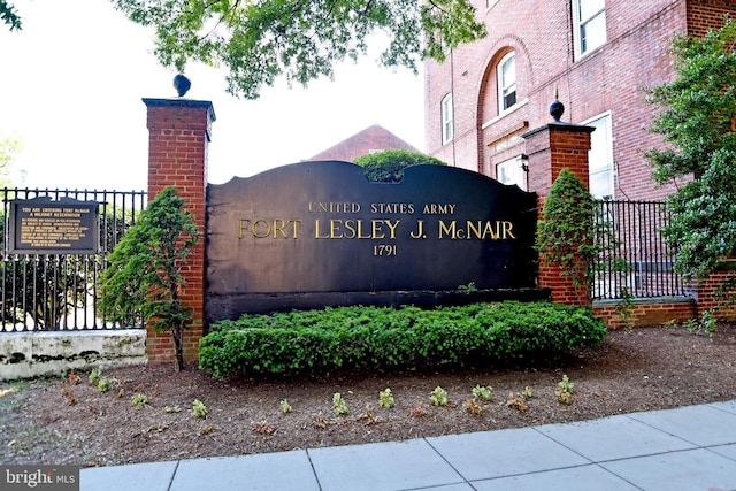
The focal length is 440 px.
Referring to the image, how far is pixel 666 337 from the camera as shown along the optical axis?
6520mm

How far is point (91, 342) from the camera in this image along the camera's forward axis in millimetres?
5113

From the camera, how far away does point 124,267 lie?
4.41 metres

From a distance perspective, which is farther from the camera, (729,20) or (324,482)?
(729,20)

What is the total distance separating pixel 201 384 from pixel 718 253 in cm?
686

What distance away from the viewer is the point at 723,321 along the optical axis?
745 centimetres

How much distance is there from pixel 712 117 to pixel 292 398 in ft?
24.1

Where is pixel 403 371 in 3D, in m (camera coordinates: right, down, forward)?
(0.39, 1.42, 4.94)

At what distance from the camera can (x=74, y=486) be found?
2.73 m

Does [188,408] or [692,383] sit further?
[692,383]

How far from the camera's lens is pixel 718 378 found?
192 inches

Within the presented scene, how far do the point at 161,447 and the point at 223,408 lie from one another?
73 centimetres

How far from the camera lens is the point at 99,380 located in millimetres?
4711

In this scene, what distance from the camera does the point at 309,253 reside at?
19.1 feet

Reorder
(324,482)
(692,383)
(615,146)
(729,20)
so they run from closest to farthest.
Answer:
(324,482)
(692,383)
(729,20)
(615,146)

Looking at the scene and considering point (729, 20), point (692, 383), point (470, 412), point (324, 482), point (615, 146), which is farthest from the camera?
point (615, 146)

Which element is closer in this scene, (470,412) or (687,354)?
(470,412)

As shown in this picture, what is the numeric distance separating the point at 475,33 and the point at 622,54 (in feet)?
11.0

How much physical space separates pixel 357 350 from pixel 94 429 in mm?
2288

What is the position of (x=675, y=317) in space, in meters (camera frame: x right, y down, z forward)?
(5.16, 1.22, 7.40)

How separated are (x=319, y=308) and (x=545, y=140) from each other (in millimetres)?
4140

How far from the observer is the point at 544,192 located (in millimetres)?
6539

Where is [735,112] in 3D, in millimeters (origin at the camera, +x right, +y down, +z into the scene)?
(5437, -1974, 6527)
